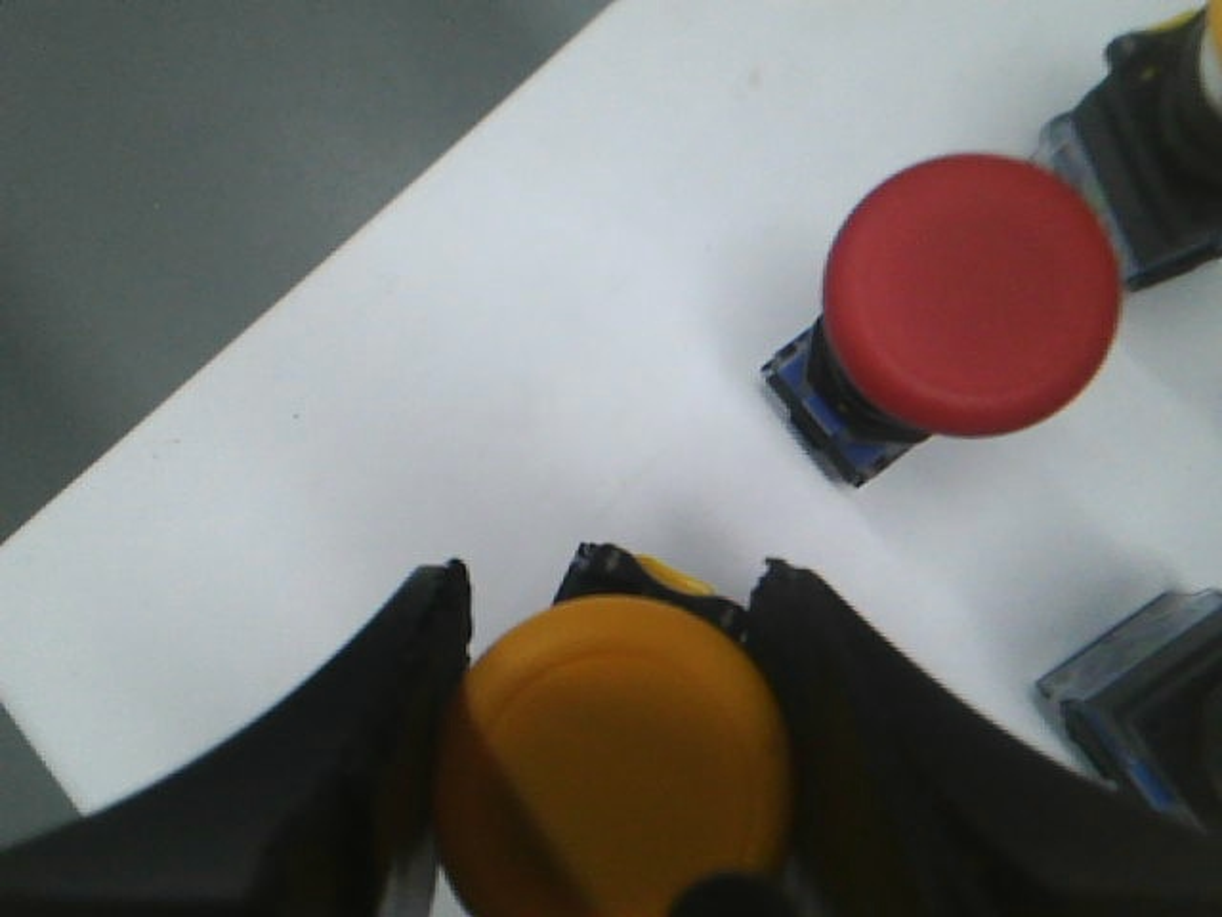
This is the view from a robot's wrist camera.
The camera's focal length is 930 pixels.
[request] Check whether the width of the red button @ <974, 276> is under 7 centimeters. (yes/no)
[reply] yes
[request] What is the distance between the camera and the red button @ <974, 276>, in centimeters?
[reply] roughly 12.4 centimeters
